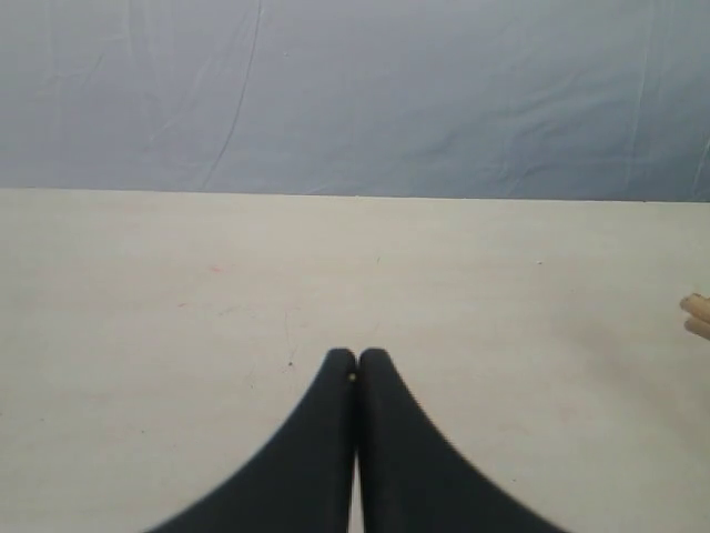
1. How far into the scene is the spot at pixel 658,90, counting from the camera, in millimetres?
That's 811 millimetres.
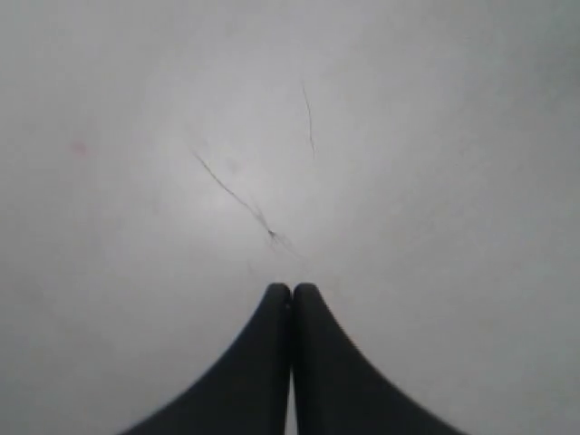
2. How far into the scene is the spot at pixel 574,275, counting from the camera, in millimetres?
That's 215 millimetres.
